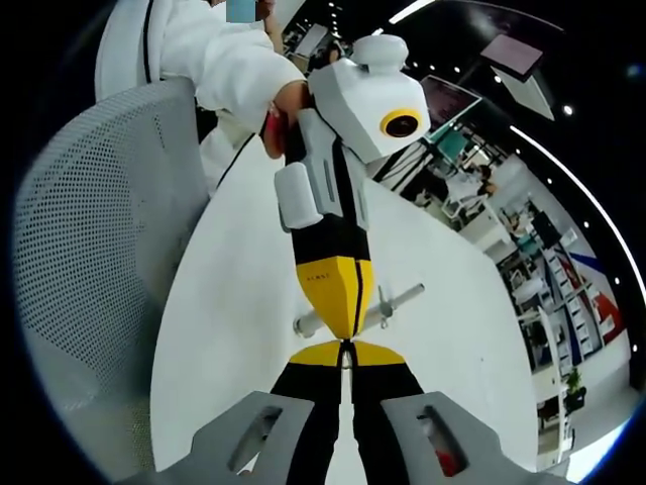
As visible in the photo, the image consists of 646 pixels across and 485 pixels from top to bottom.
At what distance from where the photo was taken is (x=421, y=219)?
59.8cm

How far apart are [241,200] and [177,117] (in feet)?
0.515

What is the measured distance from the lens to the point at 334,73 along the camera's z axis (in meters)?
0.098

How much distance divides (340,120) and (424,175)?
2.355m

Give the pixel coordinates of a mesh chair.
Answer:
(92, 252)

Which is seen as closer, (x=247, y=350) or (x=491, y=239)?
(x=247, y=350)

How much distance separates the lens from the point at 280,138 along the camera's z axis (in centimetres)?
12.9

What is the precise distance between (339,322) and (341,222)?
5.3 centimetres

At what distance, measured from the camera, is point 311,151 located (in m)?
0.101

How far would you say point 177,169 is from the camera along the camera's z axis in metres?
0.176

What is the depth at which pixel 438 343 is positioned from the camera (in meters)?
0.327

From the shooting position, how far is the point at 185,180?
195mm

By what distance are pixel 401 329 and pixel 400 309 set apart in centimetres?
3.6

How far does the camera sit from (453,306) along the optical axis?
0.425 meters

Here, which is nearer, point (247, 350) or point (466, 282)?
point (247, 350)

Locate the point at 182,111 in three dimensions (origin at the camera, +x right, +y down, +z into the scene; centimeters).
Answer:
(-16.2, -14.3, 14.7)

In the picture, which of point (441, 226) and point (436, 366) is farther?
point (441, 226)

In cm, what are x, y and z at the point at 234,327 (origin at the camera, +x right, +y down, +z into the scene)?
(-10.0, 7.8, 18.5)
